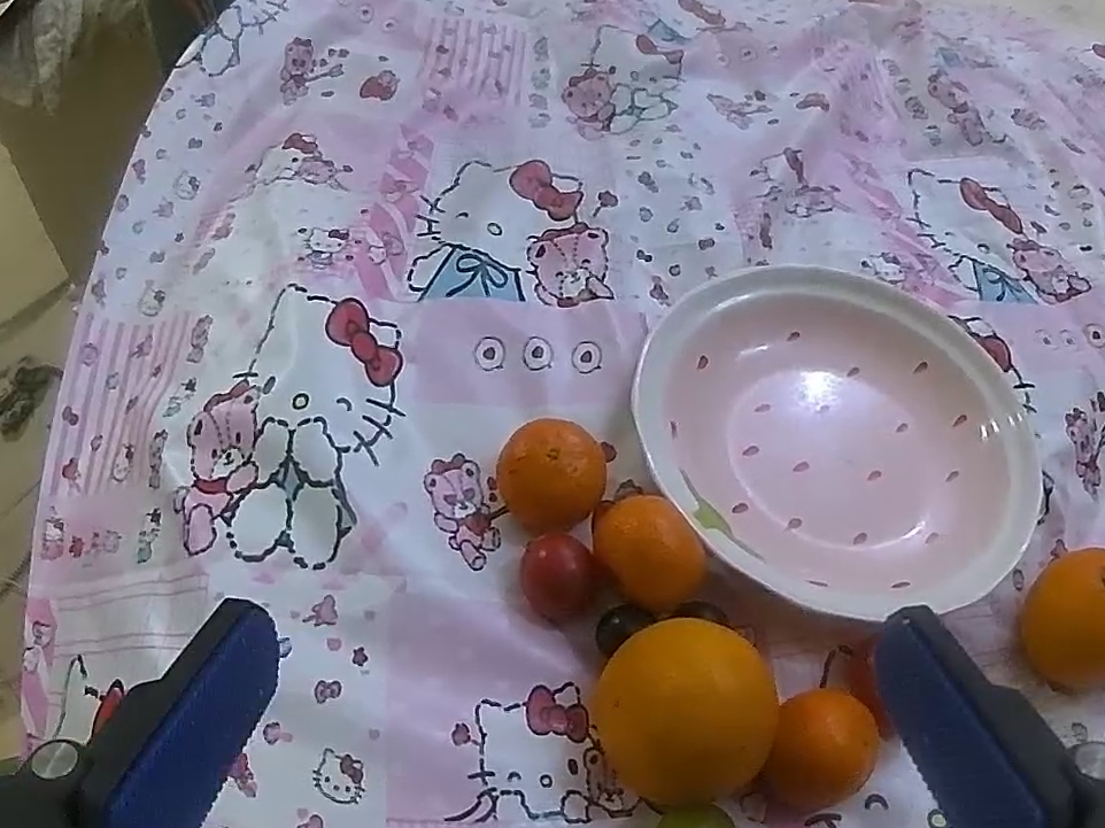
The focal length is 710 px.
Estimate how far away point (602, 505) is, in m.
0.280
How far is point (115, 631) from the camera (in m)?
0.234
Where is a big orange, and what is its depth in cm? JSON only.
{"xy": [554, 470], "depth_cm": 26.6}
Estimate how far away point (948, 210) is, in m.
0.432
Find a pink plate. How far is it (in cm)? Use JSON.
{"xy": [841, 443], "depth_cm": 32.1}
